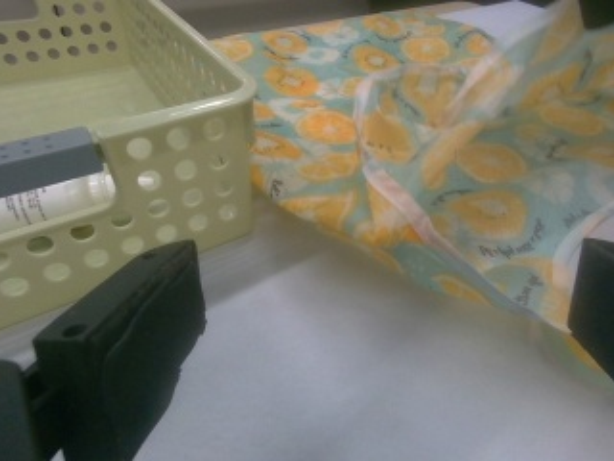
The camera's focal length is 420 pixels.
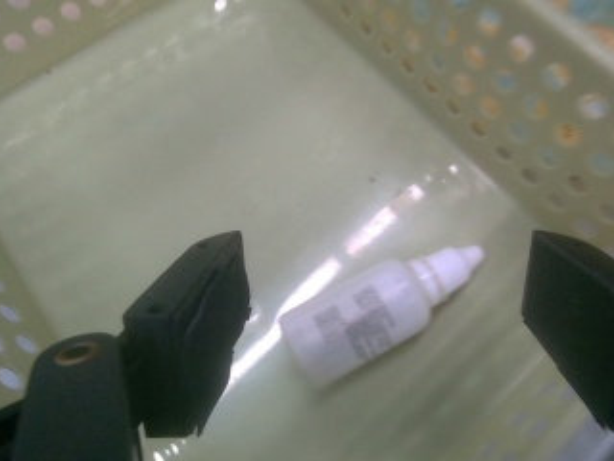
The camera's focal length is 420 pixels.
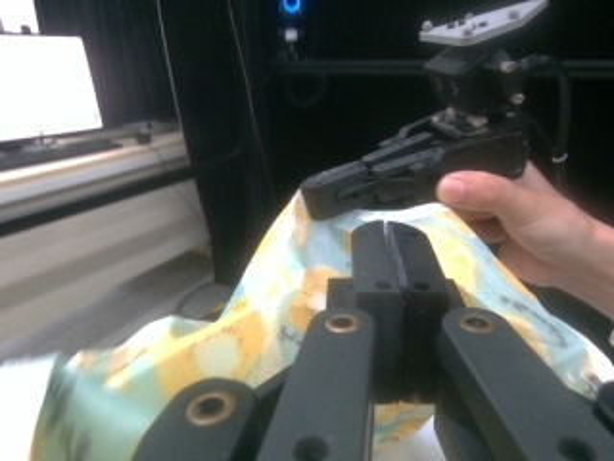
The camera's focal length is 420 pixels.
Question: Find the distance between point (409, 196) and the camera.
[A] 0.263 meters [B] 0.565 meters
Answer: [A]

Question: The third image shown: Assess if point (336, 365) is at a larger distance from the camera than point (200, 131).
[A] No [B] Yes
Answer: [A]

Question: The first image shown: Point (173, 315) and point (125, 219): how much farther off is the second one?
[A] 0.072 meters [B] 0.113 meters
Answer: [B]

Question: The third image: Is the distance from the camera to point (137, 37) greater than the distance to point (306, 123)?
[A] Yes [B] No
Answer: [A]

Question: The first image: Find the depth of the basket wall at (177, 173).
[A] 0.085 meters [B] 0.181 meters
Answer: [B]

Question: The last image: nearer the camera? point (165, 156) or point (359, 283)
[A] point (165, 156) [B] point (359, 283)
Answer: [B]

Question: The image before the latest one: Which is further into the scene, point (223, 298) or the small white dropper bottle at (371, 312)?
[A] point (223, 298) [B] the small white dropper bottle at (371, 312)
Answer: [B]

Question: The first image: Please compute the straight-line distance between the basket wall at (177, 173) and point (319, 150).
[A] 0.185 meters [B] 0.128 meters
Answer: [B]

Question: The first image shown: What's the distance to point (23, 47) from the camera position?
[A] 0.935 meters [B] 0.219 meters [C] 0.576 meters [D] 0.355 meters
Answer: [D]

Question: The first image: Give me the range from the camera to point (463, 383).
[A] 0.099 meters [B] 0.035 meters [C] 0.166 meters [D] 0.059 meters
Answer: [C]

